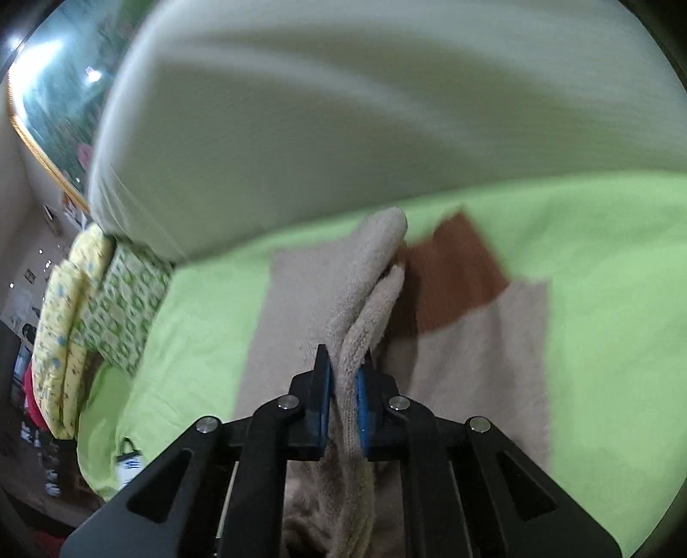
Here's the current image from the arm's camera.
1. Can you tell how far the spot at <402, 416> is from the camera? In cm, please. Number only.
7.1
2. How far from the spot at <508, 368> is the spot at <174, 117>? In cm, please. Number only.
36.8
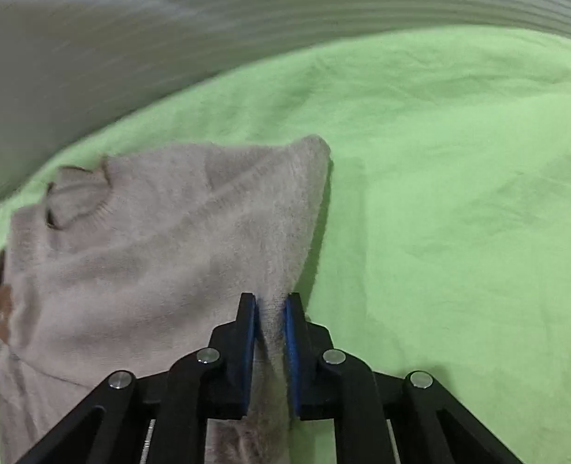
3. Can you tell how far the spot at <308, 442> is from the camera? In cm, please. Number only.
12.1
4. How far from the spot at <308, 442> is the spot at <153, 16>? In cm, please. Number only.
30.7
